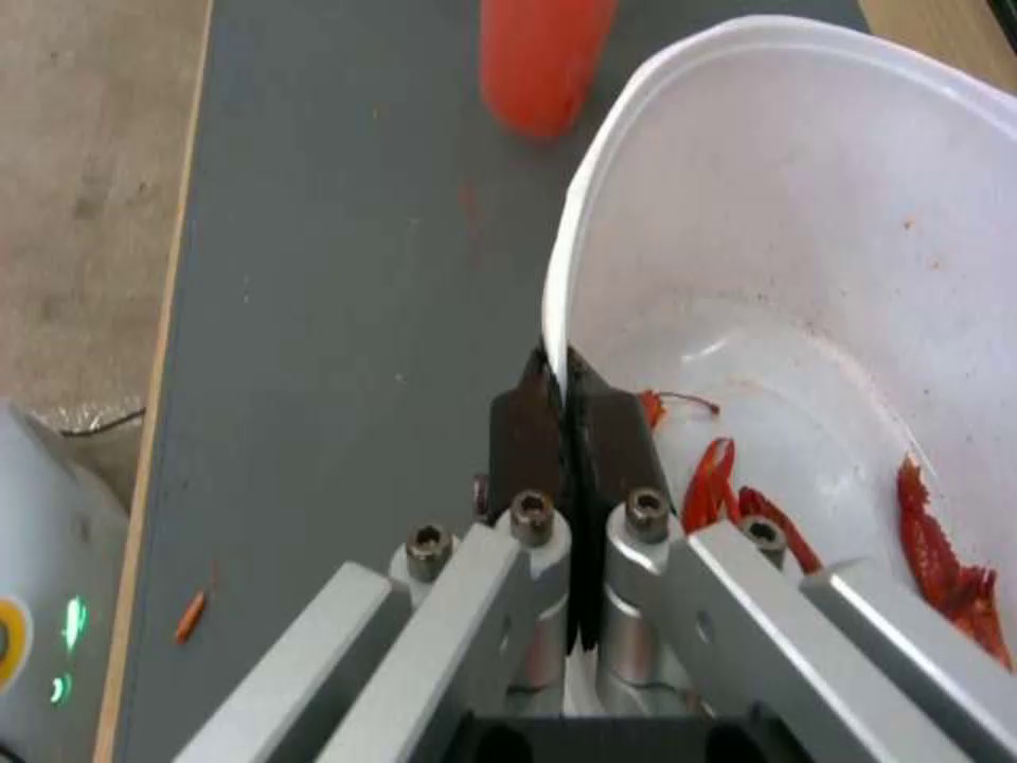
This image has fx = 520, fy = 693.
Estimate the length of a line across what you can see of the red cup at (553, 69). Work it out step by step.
Real span ≈ 5.6 cm
Edge pixels: (480, 69), (594, 69)
Span in the image = 594 − 480 = 114 px
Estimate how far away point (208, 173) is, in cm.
22.5
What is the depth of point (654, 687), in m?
0.094
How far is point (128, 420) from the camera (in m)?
0.897
